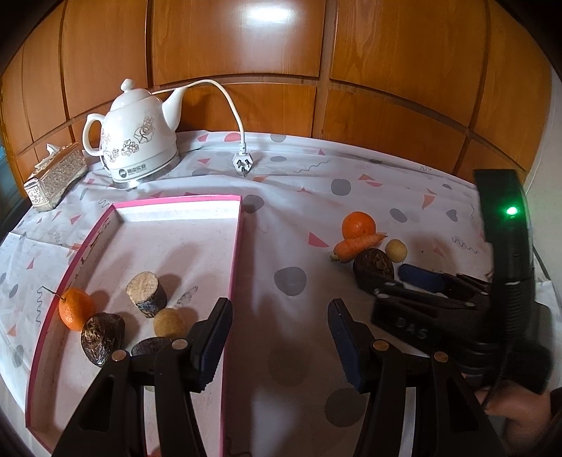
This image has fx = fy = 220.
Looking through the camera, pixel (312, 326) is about one hundred sixty-four millimetres away.
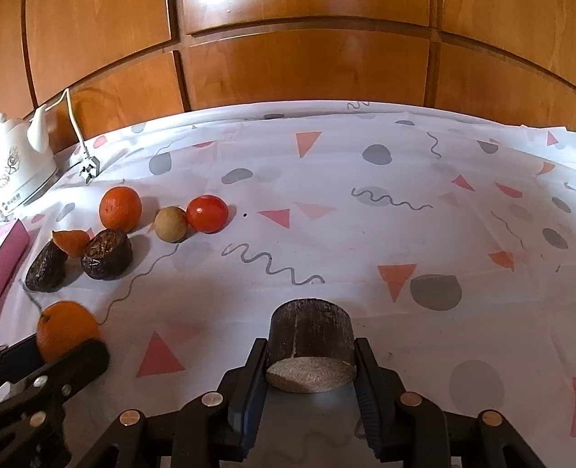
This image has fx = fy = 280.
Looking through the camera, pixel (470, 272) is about one hundred forty-seven millimetres away.
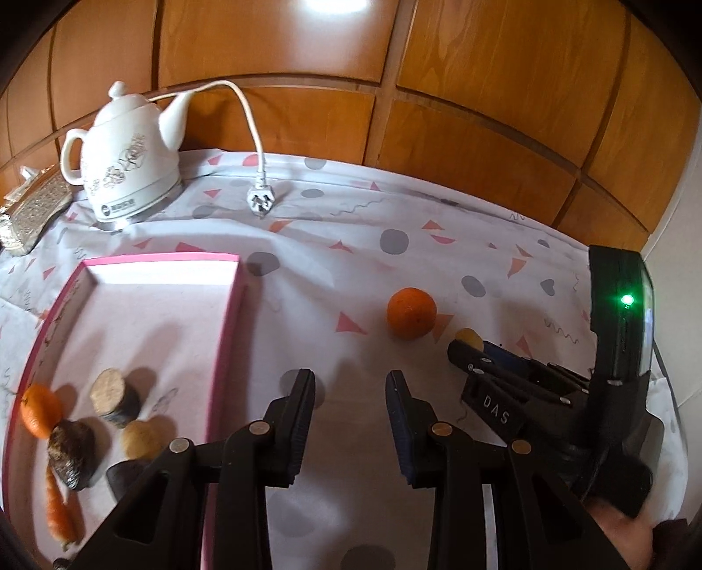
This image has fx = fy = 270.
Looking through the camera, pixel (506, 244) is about three hundred forty-eight millimetres away.
